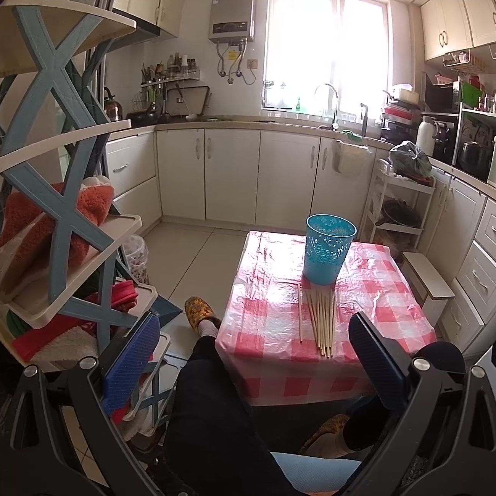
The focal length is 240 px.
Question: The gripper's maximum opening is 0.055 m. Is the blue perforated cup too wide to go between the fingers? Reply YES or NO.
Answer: YES.

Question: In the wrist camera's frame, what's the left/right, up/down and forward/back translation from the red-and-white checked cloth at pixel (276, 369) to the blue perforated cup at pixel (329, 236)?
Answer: Right 0.134 m, up 0.272 m, forward 0.107 m.

